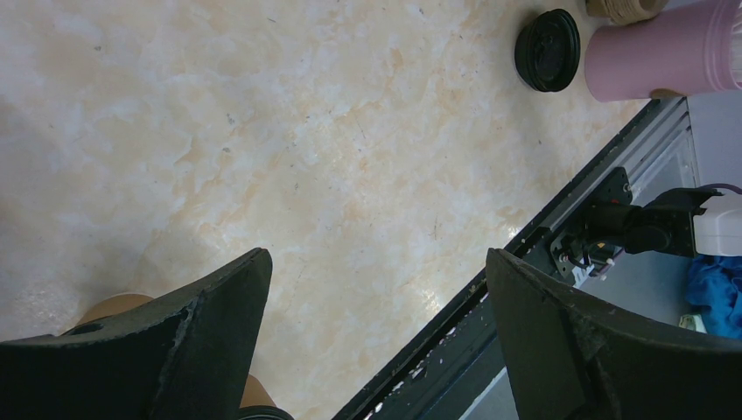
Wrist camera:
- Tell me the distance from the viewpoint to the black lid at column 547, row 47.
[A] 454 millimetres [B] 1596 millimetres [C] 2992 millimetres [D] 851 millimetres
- [A] 454 millimetres
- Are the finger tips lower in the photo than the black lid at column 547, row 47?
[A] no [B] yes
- [B] yes
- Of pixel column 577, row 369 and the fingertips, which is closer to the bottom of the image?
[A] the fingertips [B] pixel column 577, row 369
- [B] pixel column 577, row 369
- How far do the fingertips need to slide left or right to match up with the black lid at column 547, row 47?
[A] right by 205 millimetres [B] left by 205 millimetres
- [A] right by 205 millimetres
